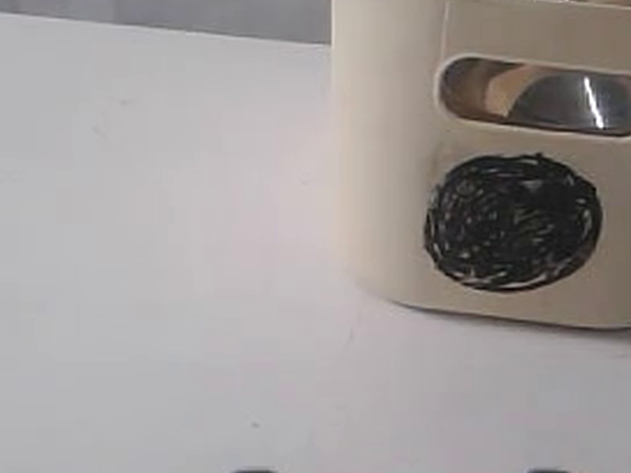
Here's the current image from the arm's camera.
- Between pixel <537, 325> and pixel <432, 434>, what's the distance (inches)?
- 3.5 in.
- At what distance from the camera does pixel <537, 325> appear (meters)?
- 0.471 m.
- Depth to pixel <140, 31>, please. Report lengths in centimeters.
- 72.0 cm.
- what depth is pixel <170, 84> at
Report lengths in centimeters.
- 65.5 cm.
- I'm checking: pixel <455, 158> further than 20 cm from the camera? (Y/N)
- Y.
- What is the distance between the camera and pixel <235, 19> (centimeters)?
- 77.6 cm.
